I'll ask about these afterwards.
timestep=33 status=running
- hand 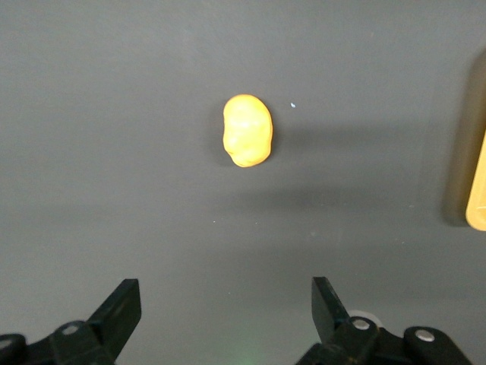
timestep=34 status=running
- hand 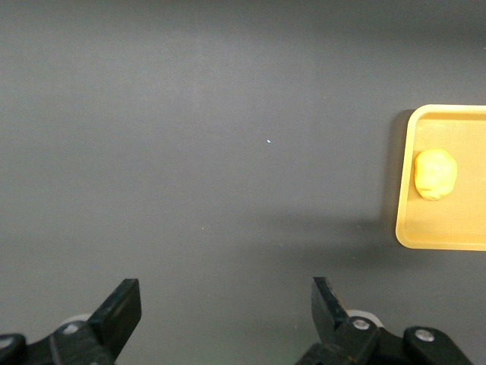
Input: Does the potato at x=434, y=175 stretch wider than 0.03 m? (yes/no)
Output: yes
